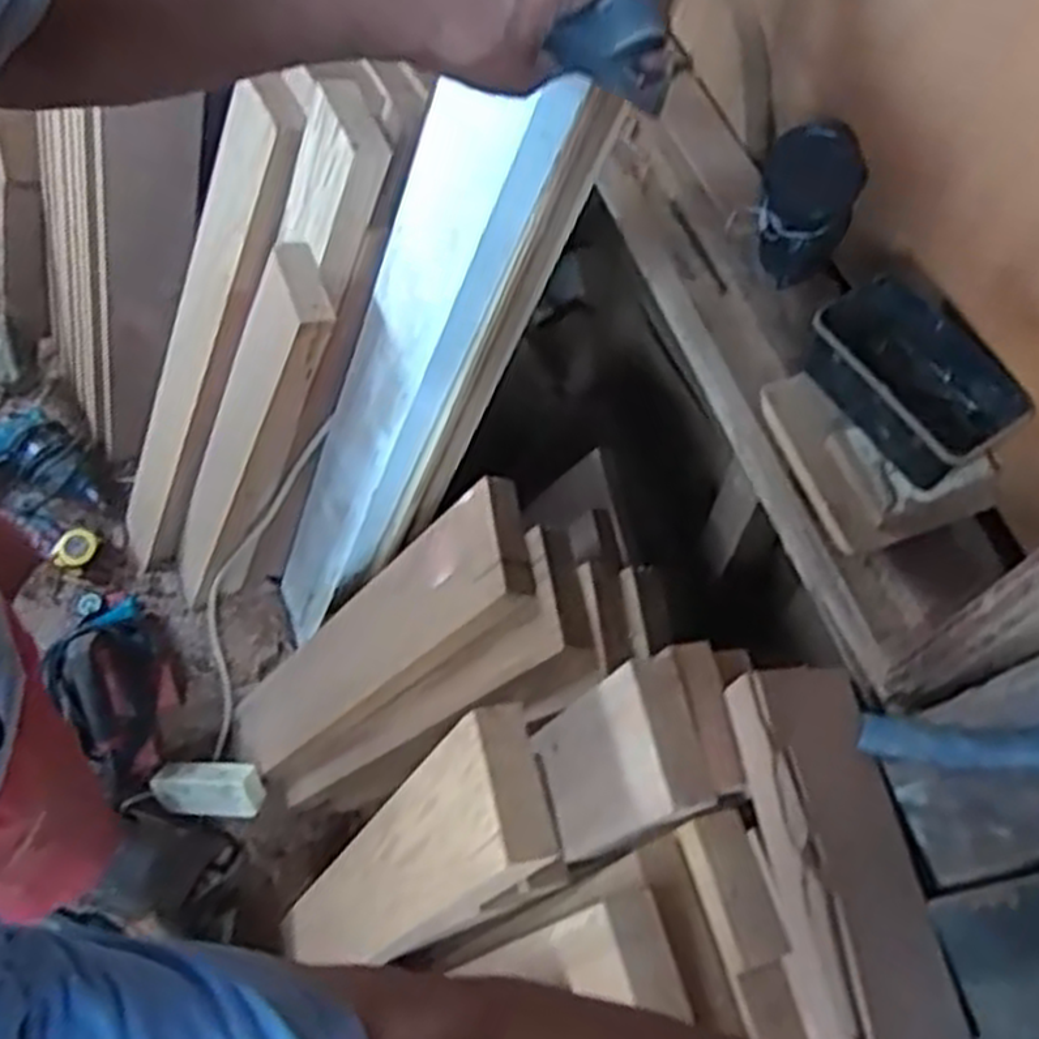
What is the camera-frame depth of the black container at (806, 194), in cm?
78.7
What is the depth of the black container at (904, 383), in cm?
69.6
